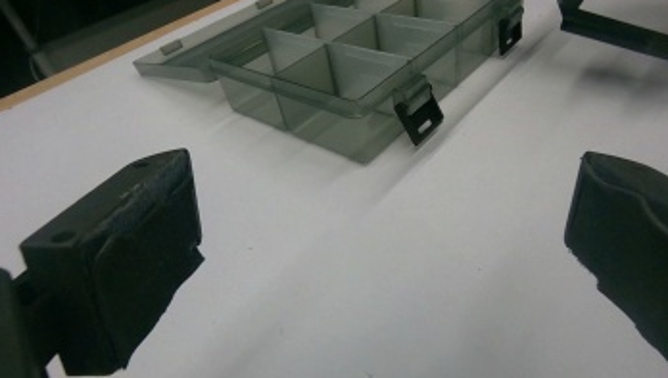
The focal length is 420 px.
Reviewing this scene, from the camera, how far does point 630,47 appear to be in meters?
0.219

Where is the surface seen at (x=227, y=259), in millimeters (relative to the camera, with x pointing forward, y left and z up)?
(192, 48, -32)

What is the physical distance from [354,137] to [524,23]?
0.214 m

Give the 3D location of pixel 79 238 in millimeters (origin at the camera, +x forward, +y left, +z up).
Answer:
(63, 37, -7)

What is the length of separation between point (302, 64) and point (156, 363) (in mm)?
172

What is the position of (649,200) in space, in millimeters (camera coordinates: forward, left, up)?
(68, -54, -2)

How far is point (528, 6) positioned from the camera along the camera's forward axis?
0.362 meters

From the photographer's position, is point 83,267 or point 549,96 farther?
point 549,96

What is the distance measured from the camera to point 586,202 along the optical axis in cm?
8.2

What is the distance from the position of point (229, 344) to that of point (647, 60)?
0.300m

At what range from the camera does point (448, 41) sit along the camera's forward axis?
0.237 m

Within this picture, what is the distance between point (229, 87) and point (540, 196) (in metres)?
0.202

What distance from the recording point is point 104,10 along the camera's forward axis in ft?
5.174

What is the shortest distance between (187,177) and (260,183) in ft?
0.469

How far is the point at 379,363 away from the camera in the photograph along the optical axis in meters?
0.142

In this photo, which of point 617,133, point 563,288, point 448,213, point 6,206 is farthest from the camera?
point 6,206

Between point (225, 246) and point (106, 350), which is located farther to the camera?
point (225, 246)

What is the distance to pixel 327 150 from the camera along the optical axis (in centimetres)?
24.5

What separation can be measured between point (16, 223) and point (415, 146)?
230 millimetres

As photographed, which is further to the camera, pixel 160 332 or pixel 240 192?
pixel 240 192

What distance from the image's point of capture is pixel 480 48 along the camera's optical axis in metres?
0.278

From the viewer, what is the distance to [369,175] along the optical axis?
0.220 m

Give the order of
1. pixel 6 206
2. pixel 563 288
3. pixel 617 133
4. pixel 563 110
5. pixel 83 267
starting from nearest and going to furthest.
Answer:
pixel 83 267 → pixel 563 288 → pixel 617 133 → pixel 563 110 → pixel 6 206
